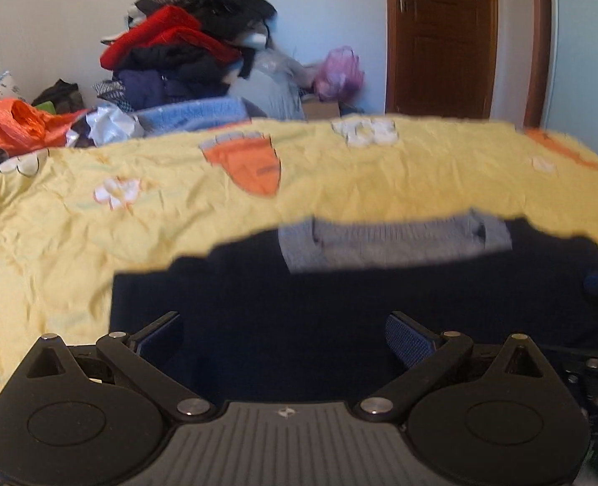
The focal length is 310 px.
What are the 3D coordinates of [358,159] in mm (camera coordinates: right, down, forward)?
(69, -96, 348)

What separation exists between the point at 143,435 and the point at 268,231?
0.212 metres

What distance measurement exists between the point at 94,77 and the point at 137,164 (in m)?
2.155

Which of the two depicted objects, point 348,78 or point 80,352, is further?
point 348,78

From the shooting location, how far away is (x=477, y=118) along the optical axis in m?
1.997

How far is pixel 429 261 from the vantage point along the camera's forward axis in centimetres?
22.3

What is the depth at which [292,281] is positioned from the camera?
0.207 meters

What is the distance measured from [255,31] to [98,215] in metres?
1.554

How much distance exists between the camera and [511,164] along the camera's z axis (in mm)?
350

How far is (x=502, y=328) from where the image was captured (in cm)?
15.4

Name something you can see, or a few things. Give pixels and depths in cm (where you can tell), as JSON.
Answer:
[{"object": "grey ribbed band", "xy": [395, 241]}, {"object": "dark navy garment", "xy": [291, 296], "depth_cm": 19.3}, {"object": "orange bag", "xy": [7, 125]}, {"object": "yellow bedspread", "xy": [332, 179], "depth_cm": 31.6}, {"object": "pink bag", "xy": [341, 72], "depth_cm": 159.4}, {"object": "brown door", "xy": [445, 37], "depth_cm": 163.6}]

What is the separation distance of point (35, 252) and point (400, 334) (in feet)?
1.083

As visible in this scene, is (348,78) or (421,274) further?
(348,78)

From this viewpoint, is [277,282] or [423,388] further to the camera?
[277,282]

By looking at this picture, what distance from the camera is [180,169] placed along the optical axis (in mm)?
338

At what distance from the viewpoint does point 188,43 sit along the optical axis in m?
1.113

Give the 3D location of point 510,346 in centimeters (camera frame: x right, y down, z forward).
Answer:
(6.6, 3.2, 7.7)

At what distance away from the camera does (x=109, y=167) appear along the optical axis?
35.5cm
